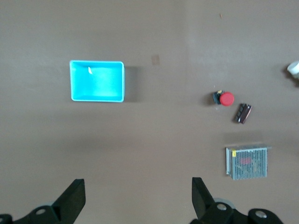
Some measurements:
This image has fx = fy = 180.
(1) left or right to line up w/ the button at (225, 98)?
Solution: right
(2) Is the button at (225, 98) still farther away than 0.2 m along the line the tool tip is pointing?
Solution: yes
